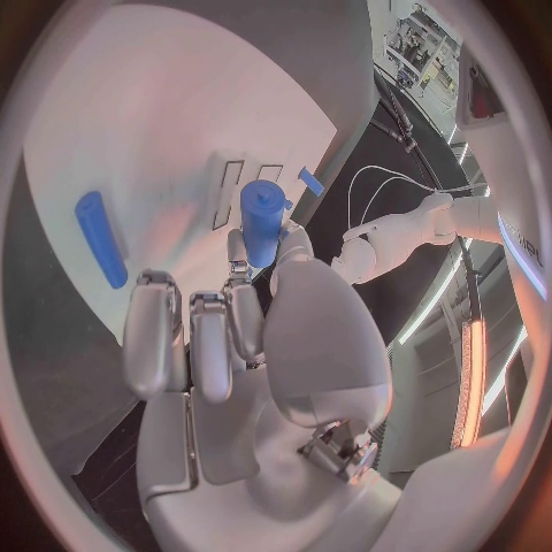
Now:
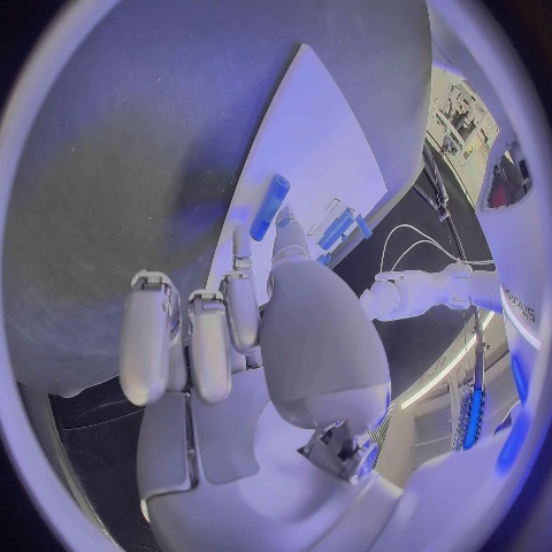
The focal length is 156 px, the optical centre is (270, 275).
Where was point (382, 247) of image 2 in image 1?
[346, 199]
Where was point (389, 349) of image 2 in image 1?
[374, 297]
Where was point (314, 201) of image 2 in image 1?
[198, 182]
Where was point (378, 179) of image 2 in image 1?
[317, 116]
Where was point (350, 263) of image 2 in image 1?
[316, 224]
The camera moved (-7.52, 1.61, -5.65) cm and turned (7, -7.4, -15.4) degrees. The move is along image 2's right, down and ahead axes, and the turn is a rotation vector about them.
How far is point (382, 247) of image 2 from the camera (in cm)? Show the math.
In image 1: (346, 199)
Lens distortion: too large to triangulate
Estimated depth ≈ 68.2 cm
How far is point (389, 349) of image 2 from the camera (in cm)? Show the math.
In image 1: (374, 297)
Lens distortion: too large to triangulate
Estimated depth ≈ 81.5 cm
